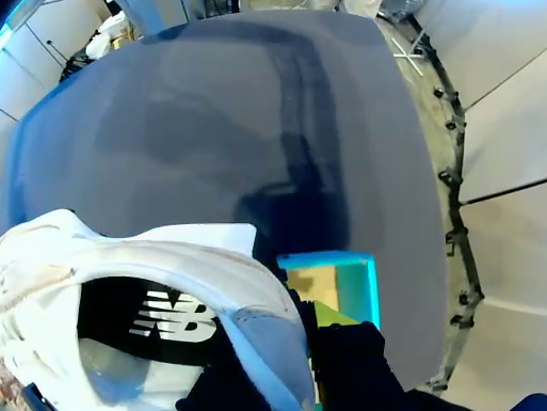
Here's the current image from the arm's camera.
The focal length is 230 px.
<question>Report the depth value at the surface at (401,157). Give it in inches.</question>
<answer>~14.9 in.</answer>
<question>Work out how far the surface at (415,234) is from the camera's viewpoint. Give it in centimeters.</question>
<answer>~35.1 cm.</answer>
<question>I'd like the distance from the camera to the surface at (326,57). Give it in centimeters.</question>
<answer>~42.4 cm.</answer>
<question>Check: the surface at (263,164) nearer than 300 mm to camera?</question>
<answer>No.</answer>
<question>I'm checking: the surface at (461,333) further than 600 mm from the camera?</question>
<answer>Yes.</answer>
